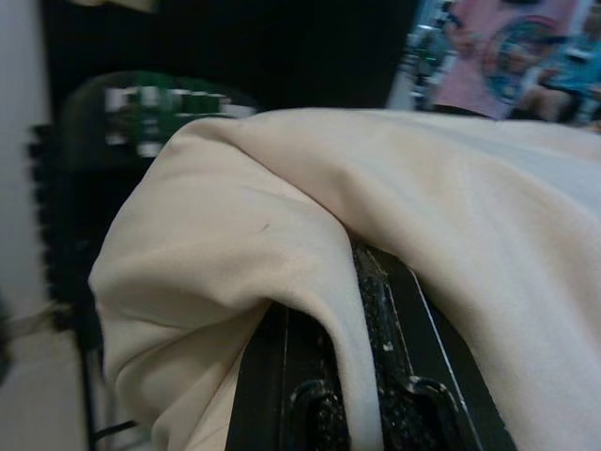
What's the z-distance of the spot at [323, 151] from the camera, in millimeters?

Depth: 105 millimeters.

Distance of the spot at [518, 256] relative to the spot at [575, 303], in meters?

About 0.014 meters apart.

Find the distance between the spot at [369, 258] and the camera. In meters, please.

Close to 0.080 meters.

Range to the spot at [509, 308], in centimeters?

The camera is 6.7 centimeters from the spot at [509, 308].

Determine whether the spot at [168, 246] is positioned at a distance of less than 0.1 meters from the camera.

yes

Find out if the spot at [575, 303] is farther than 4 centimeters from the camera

yes

